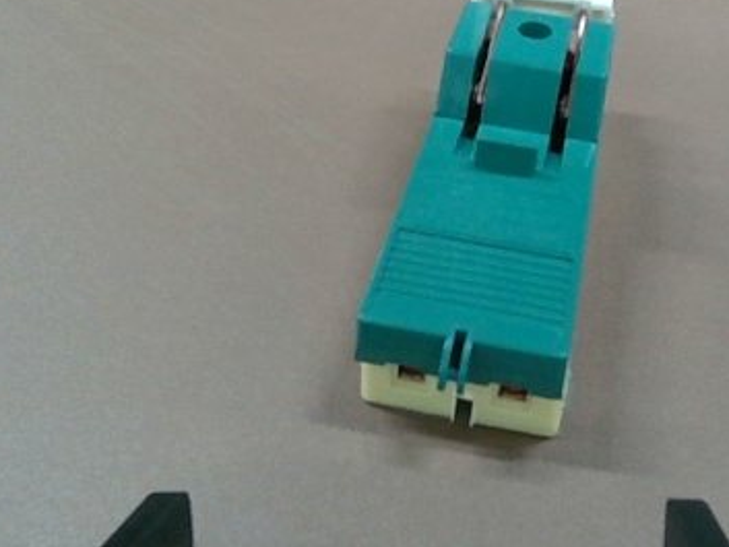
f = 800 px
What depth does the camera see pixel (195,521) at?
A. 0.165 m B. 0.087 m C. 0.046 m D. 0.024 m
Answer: A. 0.165 m
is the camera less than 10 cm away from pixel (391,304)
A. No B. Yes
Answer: A. No
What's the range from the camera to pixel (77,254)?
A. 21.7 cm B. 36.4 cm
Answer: A. 21.7 cm
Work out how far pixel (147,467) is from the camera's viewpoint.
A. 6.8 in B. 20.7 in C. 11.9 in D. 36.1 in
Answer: A. 6.8 in
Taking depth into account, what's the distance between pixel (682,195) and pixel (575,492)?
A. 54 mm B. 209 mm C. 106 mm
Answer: C. 106 mm
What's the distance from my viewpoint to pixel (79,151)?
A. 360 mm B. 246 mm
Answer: B. 246 mm
